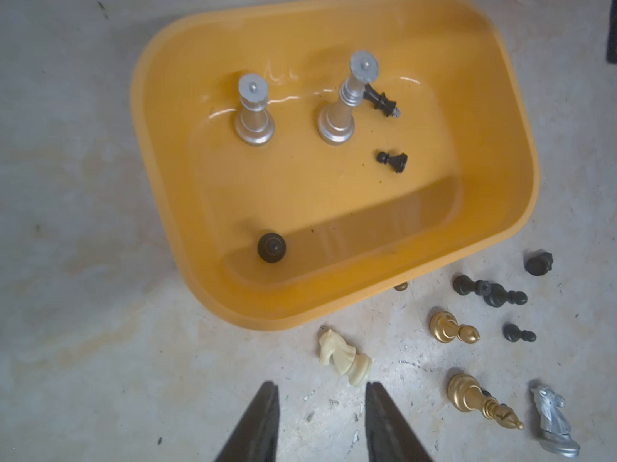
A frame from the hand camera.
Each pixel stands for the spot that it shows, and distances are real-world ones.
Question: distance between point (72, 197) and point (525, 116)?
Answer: 31.8 cm

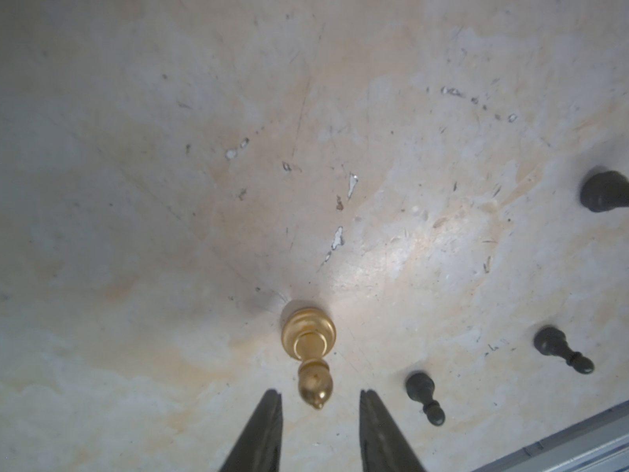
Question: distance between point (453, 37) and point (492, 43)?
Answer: 1.6 cm

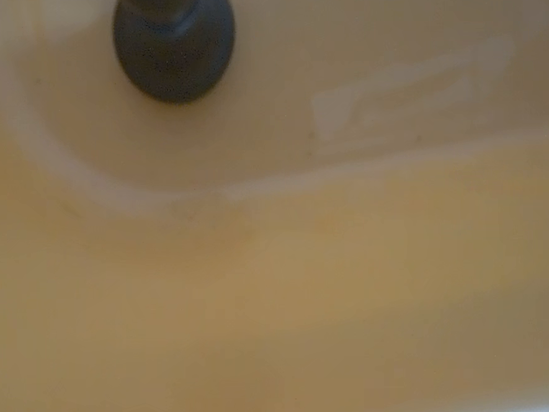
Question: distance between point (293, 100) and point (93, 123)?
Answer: 3.6 cm

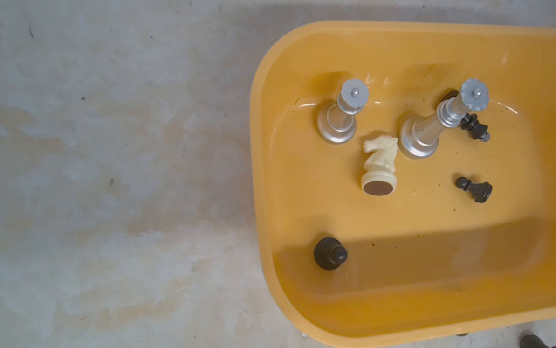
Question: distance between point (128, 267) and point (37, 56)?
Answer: 14.3 cm

